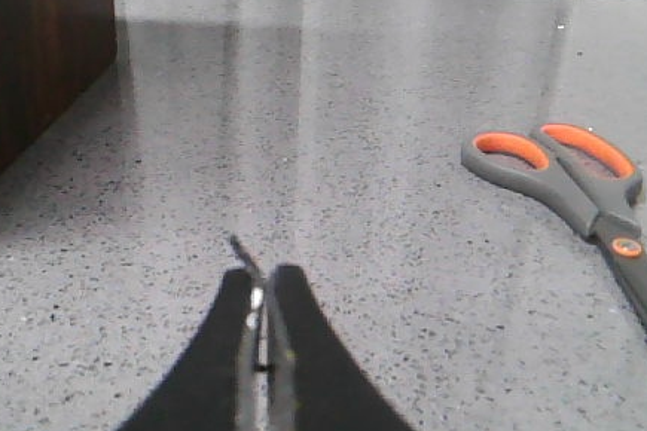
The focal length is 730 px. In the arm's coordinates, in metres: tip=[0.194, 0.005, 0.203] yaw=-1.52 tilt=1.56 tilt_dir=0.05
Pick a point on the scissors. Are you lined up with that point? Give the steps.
Scissors: at (592, 201)
Going straight down, the gripper lands: below the image
Gap right in the image ≈ 0.143 m
Gap up in the image ≈ 0.186 m
Image right, in the arm's axes = (cos(yaw), sin(yaw)) = (cos(-1.52), sin(-1.52)) = (0.051, -0.999)
Image up, in the arm's axes = (-sin(yaw), cos(yaw)) = (0.999, 0.051)
Move = gap right · image right + gap up · image up = 0.143 · (0.051, -0.999) + 0.186 · (0.999, 0.051) = (0.193, -0.133) m
Target = tip + move = (0.194, 0.005) + (0.193, -0.133) = (0.387, -0.128) m
Distance to move = √(0.193² + (-0.133)²) = 0.234 m
Lined up (within 0.02 m)? 0.234 ≥ 0.02, so no
